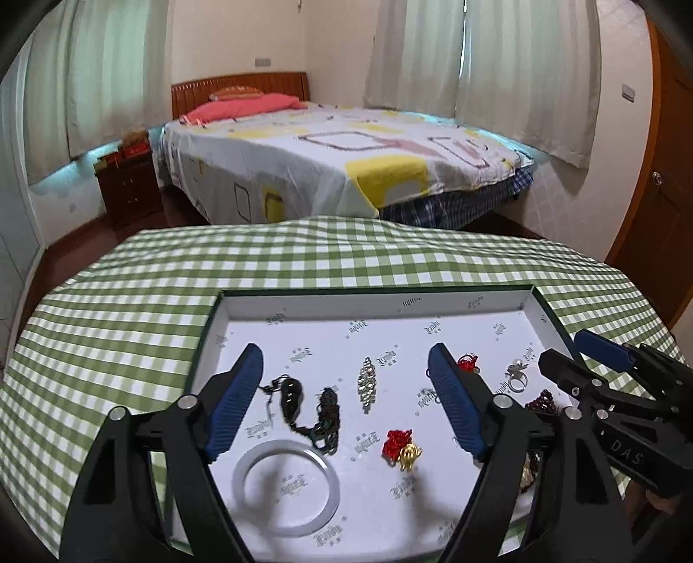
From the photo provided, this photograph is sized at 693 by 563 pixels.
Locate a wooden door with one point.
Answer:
(667, 182)

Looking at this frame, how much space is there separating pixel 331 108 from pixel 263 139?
1.58 meters

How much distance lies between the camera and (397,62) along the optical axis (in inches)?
55.02

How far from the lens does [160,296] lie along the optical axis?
257 mm

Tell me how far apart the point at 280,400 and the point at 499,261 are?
32.0cm

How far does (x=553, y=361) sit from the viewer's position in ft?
0.40

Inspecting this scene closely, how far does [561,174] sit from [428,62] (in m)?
1.09

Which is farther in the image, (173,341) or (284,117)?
(284,117)

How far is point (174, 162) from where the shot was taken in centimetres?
125.8

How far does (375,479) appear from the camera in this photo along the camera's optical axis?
0.14m

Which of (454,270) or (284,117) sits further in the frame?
(284,117)

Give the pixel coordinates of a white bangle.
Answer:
(286, 487)

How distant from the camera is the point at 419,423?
17.0 cm

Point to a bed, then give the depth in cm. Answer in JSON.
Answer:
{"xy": [338, 160], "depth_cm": 44.3}

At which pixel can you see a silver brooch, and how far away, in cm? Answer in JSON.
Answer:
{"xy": [367, 383], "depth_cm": 19.6}

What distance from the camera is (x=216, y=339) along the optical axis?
0.668 feet

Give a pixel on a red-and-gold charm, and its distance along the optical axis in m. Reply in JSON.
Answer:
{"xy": [403, 448], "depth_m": 0.150}

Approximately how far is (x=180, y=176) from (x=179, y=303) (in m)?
1.36

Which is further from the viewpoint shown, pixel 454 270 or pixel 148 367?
pixel 454 270

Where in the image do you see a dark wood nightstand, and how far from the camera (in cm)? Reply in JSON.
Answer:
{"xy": [130, 186], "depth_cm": 130.6}

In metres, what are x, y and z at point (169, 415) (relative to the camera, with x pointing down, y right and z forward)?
(0.042, -0.056, 0.062)

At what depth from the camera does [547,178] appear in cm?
116.3

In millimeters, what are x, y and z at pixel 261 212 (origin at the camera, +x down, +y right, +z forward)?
(-168, -214, 635)
